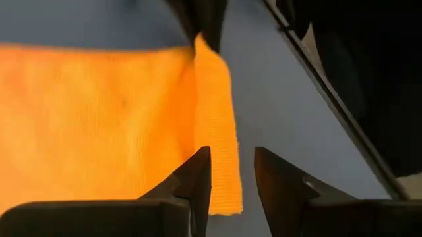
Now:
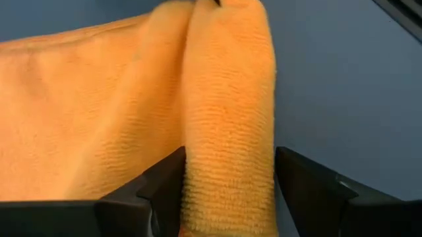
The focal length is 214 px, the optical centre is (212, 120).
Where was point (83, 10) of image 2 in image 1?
[88, 20]
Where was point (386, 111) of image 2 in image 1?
[289, 123]
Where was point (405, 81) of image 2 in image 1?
[300, 107]
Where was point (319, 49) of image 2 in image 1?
[258, 81]
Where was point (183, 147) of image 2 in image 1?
moved
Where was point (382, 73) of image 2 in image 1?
[289, 100]
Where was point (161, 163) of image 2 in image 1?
on the gripper
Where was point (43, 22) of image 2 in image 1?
[50, 23]
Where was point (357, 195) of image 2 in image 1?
on the gripper
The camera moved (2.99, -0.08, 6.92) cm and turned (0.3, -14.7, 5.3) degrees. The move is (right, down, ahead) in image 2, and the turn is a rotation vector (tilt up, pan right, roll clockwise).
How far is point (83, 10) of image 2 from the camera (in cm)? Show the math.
Match in image 1: (88, 20)
Lens distortion: small
Without the rotation = (88, 20) rotated by (-0.3, 14.7, -5.3) degrees = (146, 40)
Shift in x = 146 - 83 = 63 px
Pixels from centre = 146 - 212 = -66 px
Depth = (focal length * move right - pixels from centre * move ahead) / shift = (214 * 2.99 - (-66) * 6.92) / 63 = (639.86 - (-456.72)) / 63 = 1096.58 / 63 = 17.4 cm
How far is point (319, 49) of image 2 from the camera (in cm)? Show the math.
Match in image 1: (258, 81)
Lens distortion: small
Without the rotation = (258, 81) rotated by (-0.3, 14.7, -5.3) degrees = (316, 71)
Shift in y = 71 - 49 = 22 px
Pixels from centre = 71 - 120 = -49 px
Depth = (focal length * move down - pixels from centre * move ahead) / shift = (214 * (-0.08) - (-49) * 6.92) / 22 = (-17.12 - (-339.08)) / 22 = 321.96 / 22 = 14.6 cm
